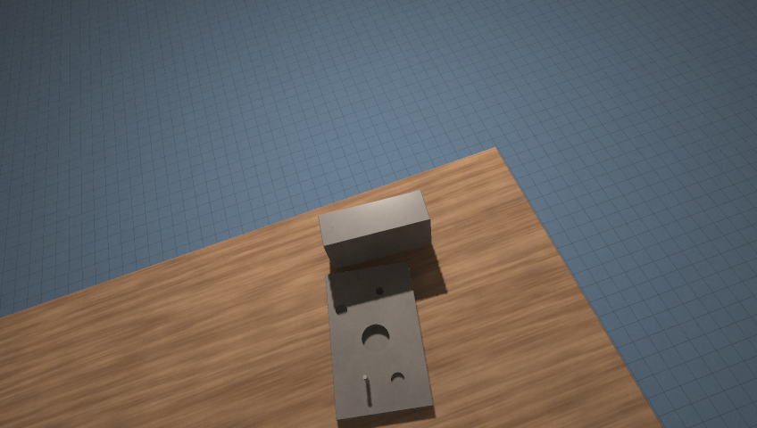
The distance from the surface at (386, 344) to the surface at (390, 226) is 0.13 meters.
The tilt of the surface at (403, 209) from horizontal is 0°.
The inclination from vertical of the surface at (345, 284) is 90°.
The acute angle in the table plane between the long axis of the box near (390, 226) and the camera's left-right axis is 13°.
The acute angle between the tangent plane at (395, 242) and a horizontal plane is 90°.
